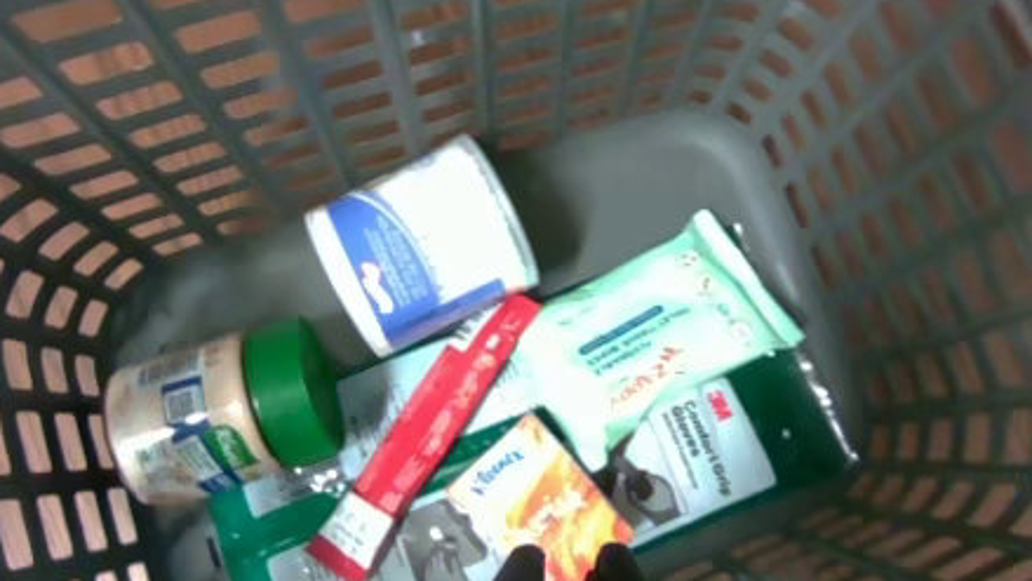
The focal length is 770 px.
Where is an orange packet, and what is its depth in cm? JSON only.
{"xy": [527, 497], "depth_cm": 34.3}
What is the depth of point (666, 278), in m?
0.393
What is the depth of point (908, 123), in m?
0.312
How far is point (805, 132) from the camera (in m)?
0.379
